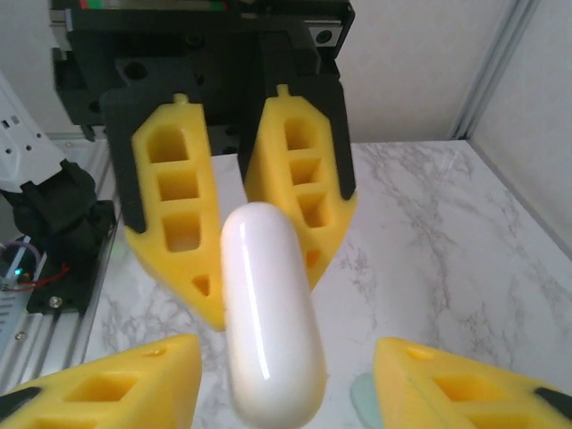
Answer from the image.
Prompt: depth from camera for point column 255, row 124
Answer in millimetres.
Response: That's 120 mm.

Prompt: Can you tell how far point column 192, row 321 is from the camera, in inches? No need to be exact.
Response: That's 17 in.

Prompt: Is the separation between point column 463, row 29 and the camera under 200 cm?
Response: yes

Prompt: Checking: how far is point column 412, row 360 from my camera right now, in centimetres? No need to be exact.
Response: 7 cm.

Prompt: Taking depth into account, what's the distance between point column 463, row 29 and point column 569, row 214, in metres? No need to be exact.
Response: They're about 0.39 m apart.

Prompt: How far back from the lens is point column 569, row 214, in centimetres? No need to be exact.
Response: Roughly 59 cm.

